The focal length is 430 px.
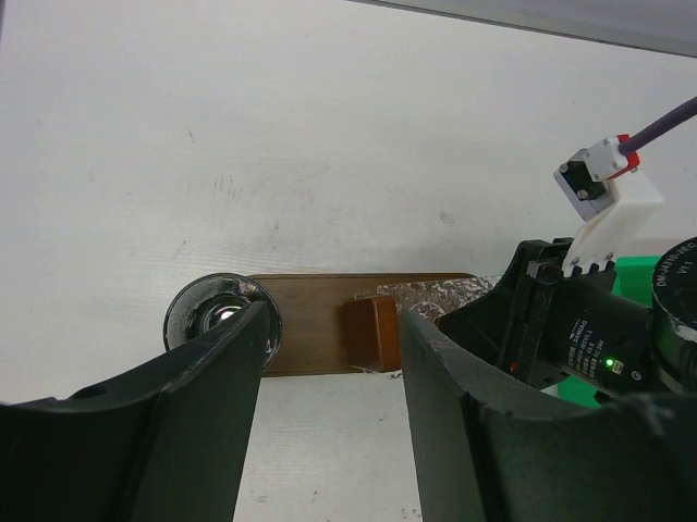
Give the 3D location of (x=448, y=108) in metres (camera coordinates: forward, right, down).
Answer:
(0.513, 0.123, -0.190)

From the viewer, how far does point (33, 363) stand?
401 millimetres

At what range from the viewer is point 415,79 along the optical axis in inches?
20.07

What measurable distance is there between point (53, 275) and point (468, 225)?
0.440 meters

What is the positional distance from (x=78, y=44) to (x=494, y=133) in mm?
474

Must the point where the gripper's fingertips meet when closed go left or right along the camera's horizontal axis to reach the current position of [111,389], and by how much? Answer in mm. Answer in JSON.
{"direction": "left", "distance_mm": 37}

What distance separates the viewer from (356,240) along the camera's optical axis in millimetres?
473

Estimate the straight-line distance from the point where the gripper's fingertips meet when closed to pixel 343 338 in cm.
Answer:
28.6

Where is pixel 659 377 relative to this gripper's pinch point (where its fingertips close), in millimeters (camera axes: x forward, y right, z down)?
(52, 154, 36)

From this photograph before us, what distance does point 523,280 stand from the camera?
0.868 ft

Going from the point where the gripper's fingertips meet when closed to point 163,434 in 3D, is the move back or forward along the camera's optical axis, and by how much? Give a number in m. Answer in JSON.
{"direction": "back", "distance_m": 0.078}

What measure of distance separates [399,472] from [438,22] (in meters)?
0.528

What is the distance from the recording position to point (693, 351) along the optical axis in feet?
0.538

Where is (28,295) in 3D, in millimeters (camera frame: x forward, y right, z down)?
(407, -306, 28)

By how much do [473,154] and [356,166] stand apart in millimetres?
145

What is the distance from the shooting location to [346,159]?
48.2 centimetres

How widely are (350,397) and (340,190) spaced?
0.224 meters

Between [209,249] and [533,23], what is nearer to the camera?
[209,249]

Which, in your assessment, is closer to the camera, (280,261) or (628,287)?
(280,261)

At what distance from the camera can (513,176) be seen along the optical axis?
0.518 metres

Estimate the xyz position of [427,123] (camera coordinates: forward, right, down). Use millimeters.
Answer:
(506, 96, -169)

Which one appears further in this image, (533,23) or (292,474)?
(533,23)

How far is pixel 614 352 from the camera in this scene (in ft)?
0.742

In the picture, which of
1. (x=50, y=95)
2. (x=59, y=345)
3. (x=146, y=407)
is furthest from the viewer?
(x=50, y=95)

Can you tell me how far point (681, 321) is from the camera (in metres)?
0.157

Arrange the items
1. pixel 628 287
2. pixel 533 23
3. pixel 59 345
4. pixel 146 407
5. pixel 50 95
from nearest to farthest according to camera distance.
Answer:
pixel 146 407 → pixel 59 345 → pixel 50 95 → pixel 628 287 → pixel 533 23
